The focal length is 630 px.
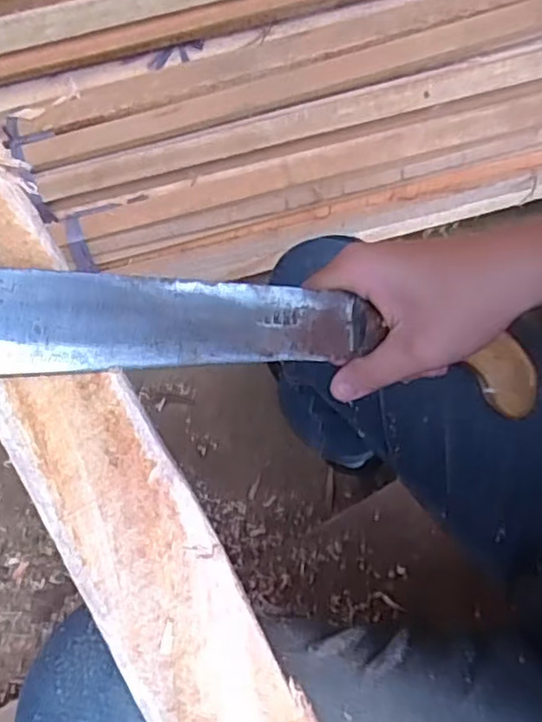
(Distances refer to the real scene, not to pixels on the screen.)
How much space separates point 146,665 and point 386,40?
68.5 centimetres

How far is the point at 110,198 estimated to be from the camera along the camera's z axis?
30.21 inches

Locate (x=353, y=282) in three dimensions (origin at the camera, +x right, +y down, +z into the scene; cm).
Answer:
(3.9, -4.3, 33.5)

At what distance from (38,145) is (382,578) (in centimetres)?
63.6

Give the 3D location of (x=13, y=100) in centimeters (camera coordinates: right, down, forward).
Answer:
(-33.4, -33.9, 74.7)

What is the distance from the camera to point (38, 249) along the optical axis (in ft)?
0.857

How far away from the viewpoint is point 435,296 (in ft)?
1.083

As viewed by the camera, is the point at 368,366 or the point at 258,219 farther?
the point at 258,219

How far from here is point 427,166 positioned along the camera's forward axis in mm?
784

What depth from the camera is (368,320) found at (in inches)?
13.34

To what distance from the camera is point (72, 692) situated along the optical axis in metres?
0.282

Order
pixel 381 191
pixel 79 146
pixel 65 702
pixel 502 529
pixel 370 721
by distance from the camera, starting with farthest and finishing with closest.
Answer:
pixel 381 191 > pixel 79 146 > pixel 502 529 > pixel 370 721 > pixel 65 702

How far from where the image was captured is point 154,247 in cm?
80.9

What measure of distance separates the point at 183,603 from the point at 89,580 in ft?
0.130

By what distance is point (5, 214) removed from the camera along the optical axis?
0.258 metres

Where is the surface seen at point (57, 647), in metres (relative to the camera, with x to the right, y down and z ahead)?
(-0.103, 0.133, 0.301)

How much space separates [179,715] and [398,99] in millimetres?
655

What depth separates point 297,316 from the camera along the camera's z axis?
321mm

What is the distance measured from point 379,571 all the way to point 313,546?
0.075m

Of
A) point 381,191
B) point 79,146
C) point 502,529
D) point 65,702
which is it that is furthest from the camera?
point 381,191

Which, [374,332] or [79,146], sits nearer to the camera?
[374,332]
